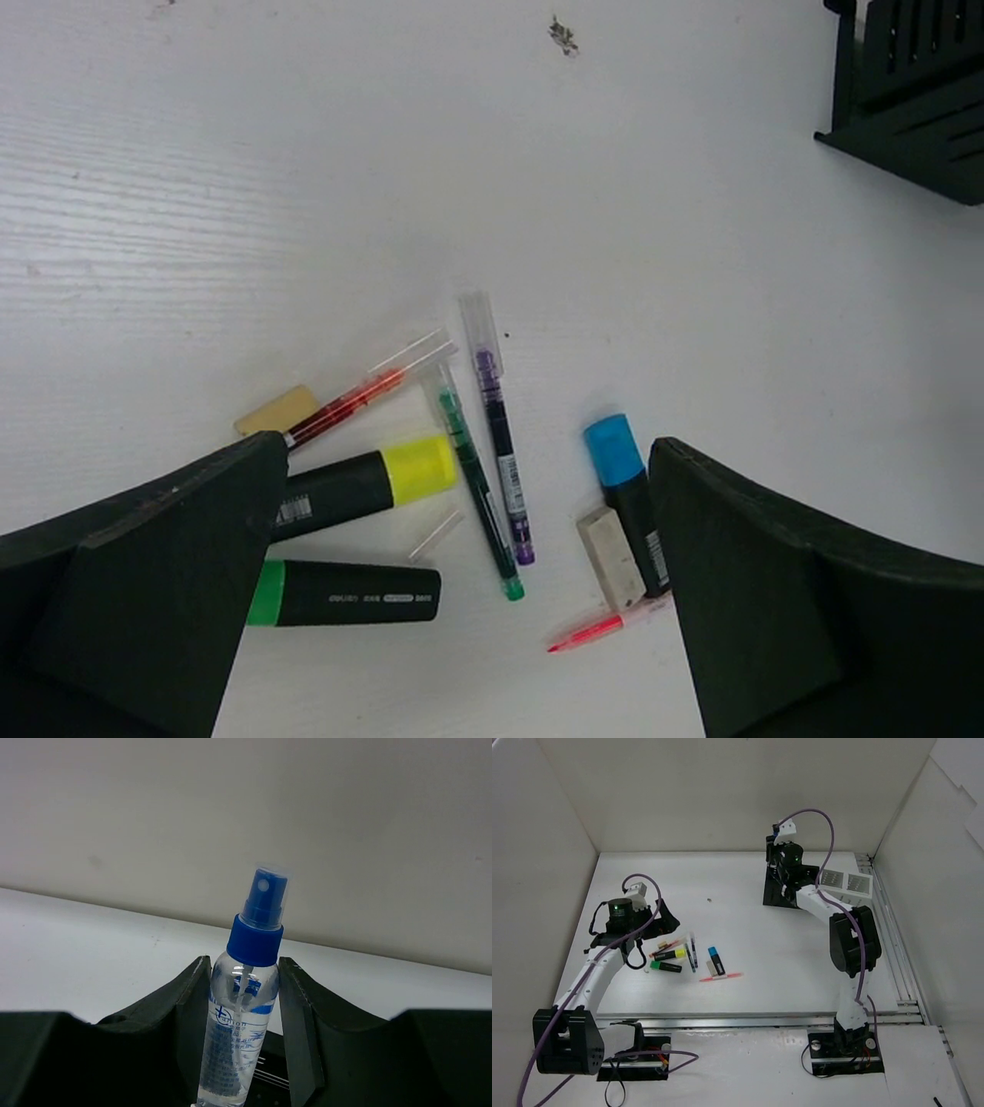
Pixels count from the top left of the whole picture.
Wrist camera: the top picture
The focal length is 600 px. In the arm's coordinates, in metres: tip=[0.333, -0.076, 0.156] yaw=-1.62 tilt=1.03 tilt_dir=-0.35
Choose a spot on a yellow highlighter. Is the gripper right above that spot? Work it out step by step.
Yellow highlighter: pixel (360, 480)
Where the gripper would land: (341, 437)
Error right in the image ≈ 0.006 m
Error up in the image ≈ -0.019 m
Image right, in the arm's axes = (cos(yaw), sin(yaw)) = (cos(-1.62), sin(-1.62)) = (-0.049, -0.999)
Image up, in the arm's axes = (-sin(yaw), cos(yaw)) = (0.999, -0.049)
Move = error right · image right + error up · image up = 0.006 · (-0.049, -0.999) + (-0.019) · (0.999, -0.049) = (-0.019, -0.005) m
Goal = tip + move = (0.333, -0.076) + (-0.019, -0.005) = (0.314, -0.081) m
Length of the move = √((-0.019)² + (-0.005)²) = 0.01965 m
Lined up (within 0.02 m)? 0.01965 < 0.02, so yes
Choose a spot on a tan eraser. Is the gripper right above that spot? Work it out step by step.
Tan eraser: pixel (278, 409)
Where the gripper would land: (341, 437)
Error right in the image ≈ -0.030 m
Error up in the image ≈ 0.012 m
Image right, in the arm's axes = (cos(yaw), sin(yaw)) = (cos(-1.62), sin(-1.62)) = (-0.049, -0.999)
Image up, in the arm's axes = (-sin(yaw), cos(yaw)) = (0.999, -0.049)
Move = error right · image right + error up · image up = -0.030 · (-0.049, -0.999) + 0.012 · (0.999, -0.049) = (0.013, 0.029) m
Goal = tip + move = (0.333, -0.076) + (0.013, 0.029) = (0.346, -0.047) m
Length of the move = √(0.013² + 0.029²) = 0.032 m
Lined up (within 0.02 m)? 0.032 ≥ 0.02, so no
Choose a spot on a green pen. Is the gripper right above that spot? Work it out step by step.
Green pen: pixel (477, 492)
Where the gripper would land: (341, 437)
Error right in the image ≈ 0.065 m
Error up in the image ≈ -0.027 m
Image right, in the arm's axes = (cos(yaw), sin(yaw)) = (cos(-1.62), sin(-1.62)) = (-0.049, -0.999)
Image up, in the arm's axes = (-sin(yaw), cos(yaw)) = (0.999, -0.049)
Move = error right · image right + error up · image up = 0.065 · (-0.049, -0.999) + (-0.027) · (0.999, -0.049) = (-0.030, -0.064) m
Goal = tip + move = (0.333, -0.076) + (-0.030, -0.064) = (0.303, -0.140) m
Length of the move = √((-0.030)² + (-0.064)²) = 0.071 m
Lined up (within 0.02 m)? 0.071 ≥ 0.02, so no
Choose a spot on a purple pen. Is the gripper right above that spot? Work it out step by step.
Purple pen: pixel (503, 445)
Where the gripper would land: (341, 437)
Error right in the image ≈ 0.078 m
Error up in the image ≈ -0.004 m
Image right, in the arm's axes = (cos(yaw), sin(yaw)) = (cos(-1.62), sin(-1.62)) = (-0.049, -0.999)
Image up, in the arm's axes = (-sin(yaw), cos(yaw)) = (0.999, -0.049)
Move = error right · image right + error up · image up = 0.078 · (-0.049, -0.999) + (-0.004) · (0.999, -0.049) = (-0.008, -0.078) m
Goal = tip + move = (0.333, -0.076) + (-0.008, -0.078) = (0.325, -0.154) m
Length of the move = √((-0.008)² + (-0.078)²) = 0.078 m
Lined up (within 0.02 m)? 0.078 ≥ 0.02, so no
